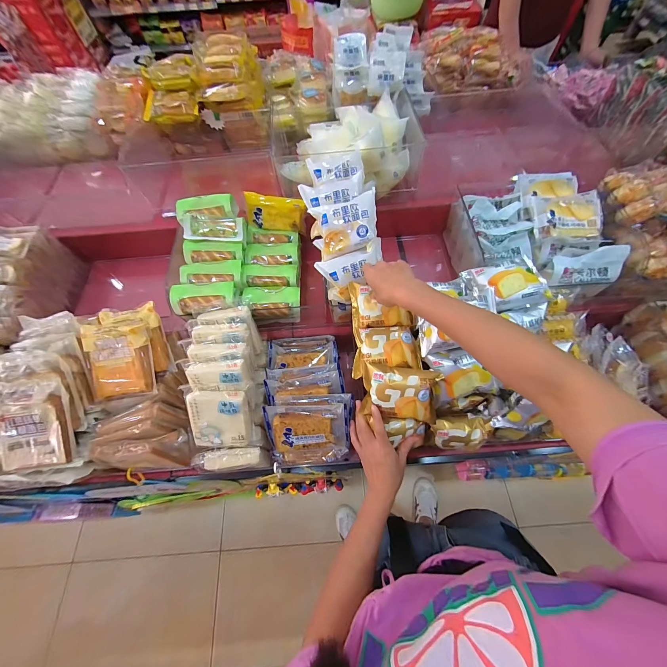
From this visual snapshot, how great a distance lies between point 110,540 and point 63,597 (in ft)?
0.67

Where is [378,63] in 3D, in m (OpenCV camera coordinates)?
(0.112, -0.672, 0.706)

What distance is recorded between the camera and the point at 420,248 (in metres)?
0.82

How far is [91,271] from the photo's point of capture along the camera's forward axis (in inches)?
31.29

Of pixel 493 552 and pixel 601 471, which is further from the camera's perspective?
pixel 493 552

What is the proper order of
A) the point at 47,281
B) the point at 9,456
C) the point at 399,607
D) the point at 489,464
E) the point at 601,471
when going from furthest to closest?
the point at 489,464
the point at 47,281
the point at 9,456
the point at 399,607
the point at 601,471

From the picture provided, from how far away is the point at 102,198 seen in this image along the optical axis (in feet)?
3.33

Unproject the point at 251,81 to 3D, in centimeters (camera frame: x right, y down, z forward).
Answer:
(-22.2, -68.2, 76.7)

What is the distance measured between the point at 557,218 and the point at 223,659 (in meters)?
1.73

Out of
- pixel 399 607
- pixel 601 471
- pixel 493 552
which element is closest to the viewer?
pixel 601 471

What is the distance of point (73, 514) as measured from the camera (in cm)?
77.4

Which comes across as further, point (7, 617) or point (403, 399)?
point (7, 617)

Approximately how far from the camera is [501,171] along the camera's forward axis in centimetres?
73.7

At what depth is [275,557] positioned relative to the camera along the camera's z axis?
119.2 centimetres

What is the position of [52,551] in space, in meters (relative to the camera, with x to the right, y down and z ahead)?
(-1.164, 0.903, 1.175)

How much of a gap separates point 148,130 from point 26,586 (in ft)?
5.81

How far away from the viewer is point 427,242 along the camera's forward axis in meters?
0.82

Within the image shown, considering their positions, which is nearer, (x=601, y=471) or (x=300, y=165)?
(x=601, y=471)

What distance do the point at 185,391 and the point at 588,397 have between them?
0.57 metres

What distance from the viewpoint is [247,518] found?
1230 millimetres

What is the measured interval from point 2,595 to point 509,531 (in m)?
1.87

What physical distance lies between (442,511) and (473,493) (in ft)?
0.53

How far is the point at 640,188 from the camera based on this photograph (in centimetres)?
62.5
